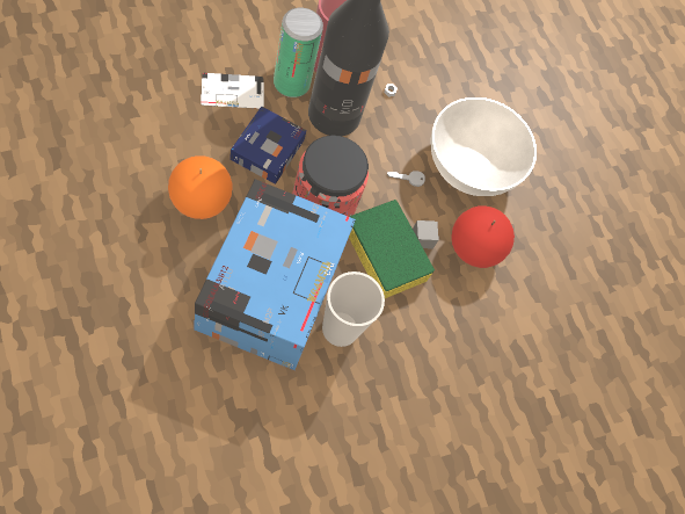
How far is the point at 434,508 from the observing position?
3.125 ft

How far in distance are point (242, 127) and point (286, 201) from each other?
19.3cm

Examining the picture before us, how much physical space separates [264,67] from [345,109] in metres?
0.164

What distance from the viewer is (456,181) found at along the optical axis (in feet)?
3.515

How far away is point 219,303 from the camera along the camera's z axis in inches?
35.81

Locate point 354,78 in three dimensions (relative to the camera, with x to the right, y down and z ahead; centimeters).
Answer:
(1.4, -22.3, 101.1)

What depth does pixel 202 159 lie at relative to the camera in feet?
3.306

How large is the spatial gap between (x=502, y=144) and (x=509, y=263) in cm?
17.8

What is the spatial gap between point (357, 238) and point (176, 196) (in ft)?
0.767

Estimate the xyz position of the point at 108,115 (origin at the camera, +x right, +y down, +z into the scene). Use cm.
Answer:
(-31.5, -19.0, 108.8)

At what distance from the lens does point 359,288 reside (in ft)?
3.161

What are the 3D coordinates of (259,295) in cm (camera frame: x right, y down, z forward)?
(-9.5, 4.3, 92.1)

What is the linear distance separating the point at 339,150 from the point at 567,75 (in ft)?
1.488

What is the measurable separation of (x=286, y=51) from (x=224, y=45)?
0.484 feet

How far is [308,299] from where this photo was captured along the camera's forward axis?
92.9 cm

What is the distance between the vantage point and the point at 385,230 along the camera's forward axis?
3.438 feet

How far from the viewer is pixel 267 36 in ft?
3.885

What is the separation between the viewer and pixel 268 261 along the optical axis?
940mm
